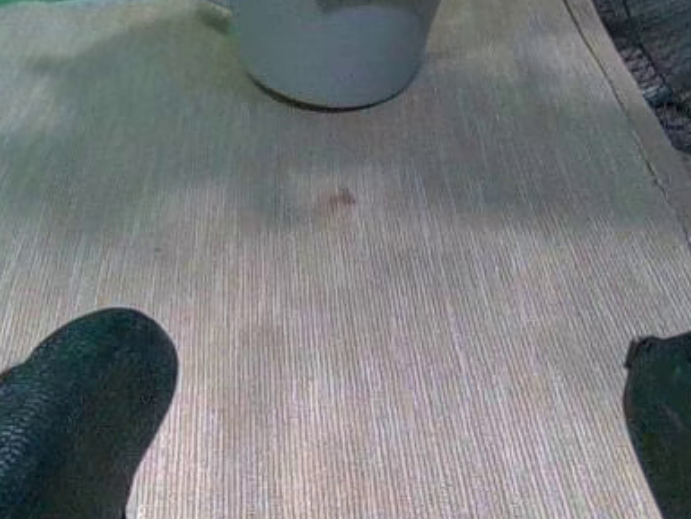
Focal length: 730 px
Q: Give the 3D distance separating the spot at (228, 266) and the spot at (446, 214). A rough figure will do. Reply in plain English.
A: Best guess: 0.07 m.
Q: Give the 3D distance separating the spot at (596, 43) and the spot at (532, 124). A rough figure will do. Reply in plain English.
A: Best guess: 0.06 m.
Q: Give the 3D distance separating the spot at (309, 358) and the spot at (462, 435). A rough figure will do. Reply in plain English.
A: Best guess: 0.05 m.
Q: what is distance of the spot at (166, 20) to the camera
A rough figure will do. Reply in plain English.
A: It's roughly 0.32 m from the lens.
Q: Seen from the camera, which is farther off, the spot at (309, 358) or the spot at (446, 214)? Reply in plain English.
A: the spot at (446, 214)
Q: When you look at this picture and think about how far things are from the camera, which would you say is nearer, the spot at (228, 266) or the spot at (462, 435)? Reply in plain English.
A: The closer one is the spot at (462, 435).
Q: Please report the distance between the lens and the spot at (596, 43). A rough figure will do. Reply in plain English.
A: 0.29 m, roughly.
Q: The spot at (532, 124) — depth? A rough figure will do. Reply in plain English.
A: The spot at (532, 124) sits about 0.26 m away.
